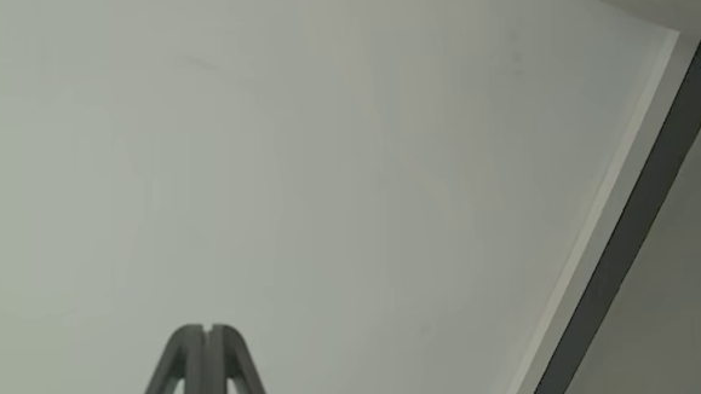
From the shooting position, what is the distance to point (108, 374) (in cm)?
58.8

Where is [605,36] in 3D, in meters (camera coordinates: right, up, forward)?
(0.215, 0.135, 0.597)

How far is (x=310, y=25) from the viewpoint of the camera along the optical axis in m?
0.521

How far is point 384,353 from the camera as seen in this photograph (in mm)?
669

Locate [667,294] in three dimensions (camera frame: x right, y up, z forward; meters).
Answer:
(0.308, -0.099, 0.648)

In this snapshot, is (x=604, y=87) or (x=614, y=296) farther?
(x=614, y=296)

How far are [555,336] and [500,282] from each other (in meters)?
0.098

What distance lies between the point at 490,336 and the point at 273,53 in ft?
1.302

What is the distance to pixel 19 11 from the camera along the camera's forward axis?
0.452m

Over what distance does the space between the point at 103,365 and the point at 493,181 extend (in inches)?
17.37

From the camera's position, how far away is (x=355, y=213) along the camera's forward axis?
59.6cm

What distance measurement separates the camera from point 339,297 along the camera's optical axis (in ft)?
2.058

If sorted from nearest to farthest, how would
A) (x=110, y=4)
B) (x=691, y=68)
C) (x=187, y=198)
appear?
(x=110, y=4) < (x=187, y=198) < (x=691, y=68)

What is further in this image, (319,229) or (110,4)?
(319,229)

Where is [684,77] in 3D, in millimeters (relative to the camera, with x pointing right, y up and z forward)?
(290, 101, 617)

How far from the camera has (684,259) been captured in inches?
25.11

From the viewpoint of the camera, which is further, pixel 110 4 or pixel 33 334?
pixel 33 334

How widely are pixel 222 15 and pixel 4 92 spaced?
0.633 ft

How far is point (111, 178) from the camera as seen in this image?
51.7 centimetres

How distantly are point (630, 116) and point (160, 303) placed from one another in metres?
0.483

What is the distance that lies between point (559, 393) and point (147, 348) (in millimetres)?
495

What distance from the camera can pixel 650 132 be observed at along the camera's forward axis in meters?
0.631

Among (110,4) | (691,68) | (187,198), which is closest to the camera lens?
(110,4)
